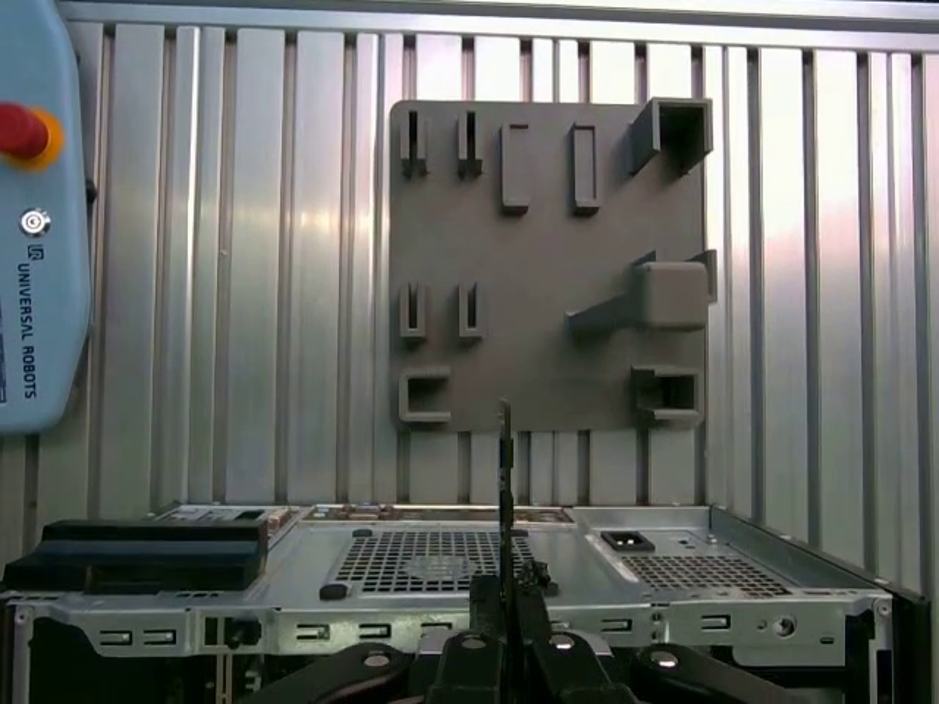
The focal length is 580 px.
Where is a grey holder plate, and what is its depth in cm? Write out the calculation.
Pixel: (552, 267)
Edge pixels: (550, 105), (552, 429)
Size in the image = √((552 - 550)² + (429 - 105)²) = 324 px
Actual size ≈ 21.3 cm
Depth = focal length · actual size / size in the image = 580 · 21.3 / 324 = 38.1 cm
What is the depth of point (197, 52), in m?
0.379
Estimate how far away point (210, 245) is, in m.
0.374
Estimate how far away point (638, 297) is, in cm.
24.7
